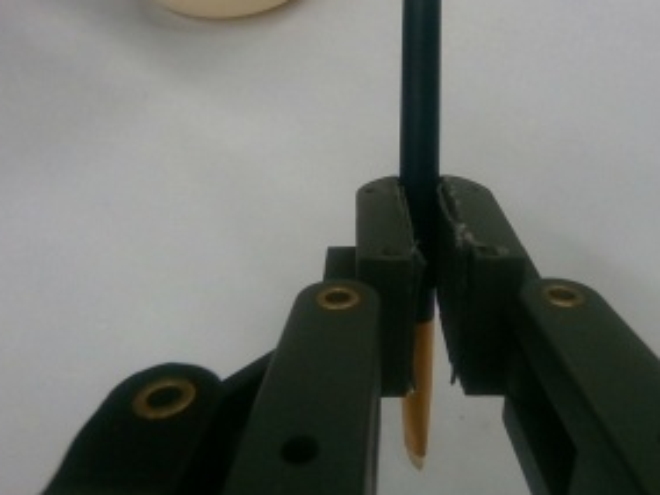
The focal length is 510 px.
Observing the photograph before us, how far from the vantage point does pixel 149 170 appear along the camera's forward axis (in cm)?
19.8

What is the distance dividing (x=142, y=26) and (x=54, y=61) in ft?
0.131

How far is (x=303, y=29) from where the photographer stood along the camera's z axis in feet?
0.741

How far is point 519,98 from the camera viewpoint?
0.646 ft

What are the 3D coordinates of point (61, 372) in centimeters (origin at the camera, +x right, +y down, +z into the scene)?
(-8.3, 3.9, 16.6)

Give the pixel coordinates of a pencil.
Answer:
(421,87)

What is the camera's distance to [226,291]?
0.566ft

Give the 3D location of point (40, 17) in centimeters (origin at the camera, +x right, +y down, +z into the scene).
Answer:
(-13.3, -10.6, 24.4)

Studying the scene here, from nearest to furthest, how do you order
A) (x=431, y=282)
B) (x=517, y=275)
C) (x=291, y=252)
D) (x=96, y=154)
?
(x=517, y=275) < (x=431, y=282) < (x=291, y=252) < (x=96, y=154)

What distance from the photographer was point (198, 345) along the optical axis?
165mm

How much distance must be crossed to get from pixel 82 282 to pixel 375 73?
0.136 metres

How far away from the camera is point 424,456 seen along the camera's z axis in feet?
0.456

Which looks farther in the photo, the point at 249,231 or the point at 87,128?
the point at 87,128

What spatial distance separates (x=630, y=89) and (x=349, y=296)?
7.19 inches

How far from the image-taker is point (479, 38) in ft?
0.702

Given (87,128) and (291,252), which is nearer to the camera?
(291,252)

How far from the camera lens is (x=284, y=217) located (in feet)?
0.601
